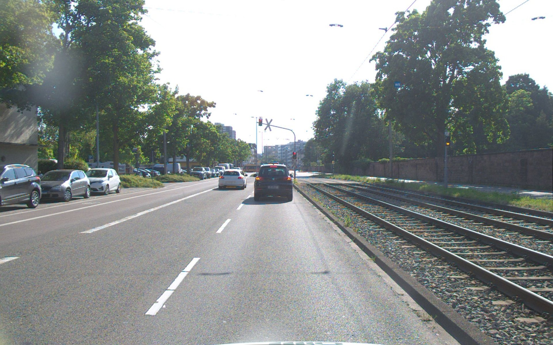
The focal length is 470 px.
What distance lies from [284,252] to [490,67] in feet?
109

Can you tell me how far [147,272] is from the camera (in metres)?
6.68

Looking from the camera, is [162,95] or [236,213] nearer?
[236,213]

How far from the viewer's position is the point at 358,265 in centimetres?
721

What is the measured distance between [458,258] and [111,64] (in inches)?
1060

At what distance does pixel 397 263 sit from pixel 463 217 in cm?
838

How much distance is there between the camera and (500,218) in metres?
14.2

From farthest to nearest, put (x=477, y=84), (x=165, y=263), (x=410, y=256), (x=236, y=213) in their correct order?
(x=477, y=84) > (x=236, y=213) > (x=410, y=256) > (x=165, y=263)

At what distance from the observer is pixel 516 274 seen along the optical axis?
697cm

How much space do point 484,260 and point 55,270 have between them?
687 centimetres

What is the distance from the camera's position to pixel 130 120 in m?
36.1

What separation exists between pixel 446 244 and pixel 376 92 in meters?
33.9

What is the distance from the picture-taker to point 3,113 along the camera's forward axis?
112ft

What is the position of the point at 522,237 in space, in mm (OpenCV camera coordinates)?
(5342, 1439, 10311)

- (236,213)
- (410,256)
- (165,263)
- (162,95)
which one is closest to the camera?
(165,263)

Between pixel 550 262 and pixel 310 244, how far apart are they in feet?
13.4

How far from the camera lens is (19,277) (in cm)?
625

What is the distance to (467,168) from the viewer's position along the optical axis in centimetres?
3478

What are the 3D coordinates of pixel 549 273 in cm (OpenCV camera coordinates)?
(411, 152, 713)

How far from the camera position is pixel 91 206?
19.0 metres

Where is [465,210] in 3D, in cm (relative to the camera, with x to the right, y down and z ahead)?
(656, 139, 1656)

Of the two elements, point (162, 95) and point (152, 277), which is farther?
point (162, 95)

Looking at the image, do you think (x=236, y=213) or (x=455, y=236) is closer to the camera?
(x=455, y=236)
